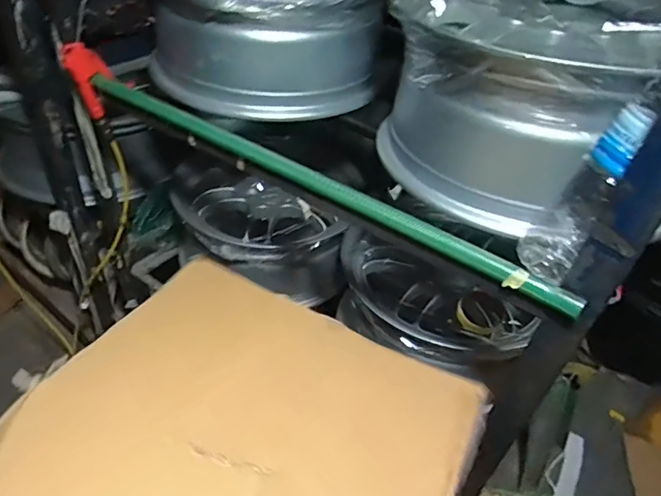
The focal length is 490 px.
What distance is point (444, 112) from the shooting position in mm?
619

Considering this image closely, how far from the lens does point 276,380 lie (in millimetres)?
561

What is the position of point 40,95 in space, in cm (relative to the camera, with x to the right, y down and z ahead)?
(-61.5, -32.3, 103.4)

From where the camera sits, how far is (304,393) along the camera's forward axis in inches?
21.96

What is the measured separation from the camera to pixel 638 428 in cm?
190.6

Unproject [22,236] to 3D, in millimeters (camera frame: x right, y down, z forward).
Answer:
(-1120, -42, 1779)

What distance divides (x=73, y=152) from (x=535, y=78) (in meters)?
1.061

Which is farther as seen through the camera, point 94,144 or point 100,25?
point 100,25

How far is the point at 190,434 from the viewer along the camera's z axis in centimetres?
52.1

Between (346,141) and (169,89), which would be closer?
(169,89)

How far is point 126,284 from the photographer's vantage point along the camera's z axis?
1259mm

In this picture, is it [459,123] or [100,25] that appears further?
[100,25]

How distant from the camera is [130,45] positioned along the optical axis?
2.082 metres

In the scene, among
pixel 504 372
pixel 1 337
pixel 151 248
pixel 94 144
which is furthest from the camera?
pixel 1 337

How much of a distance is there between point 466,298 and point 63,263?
1.483 m

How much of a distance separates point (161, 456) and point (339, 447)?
0.184 m

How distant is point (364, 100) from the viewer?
0.919 meters

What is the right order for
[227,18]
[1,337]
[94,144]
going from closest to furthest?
[227,18], [94,144], [1,337]

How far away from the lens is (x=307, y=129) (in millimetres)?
1358

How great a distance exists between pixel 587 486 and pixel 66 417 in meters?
1.727

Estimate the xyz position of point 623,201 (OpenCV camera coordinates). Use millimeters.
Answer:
(274, -43, 463)

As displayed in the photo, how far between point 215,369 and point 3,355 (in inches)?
67.57

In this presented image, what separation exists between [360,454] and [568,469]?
59.13 inches
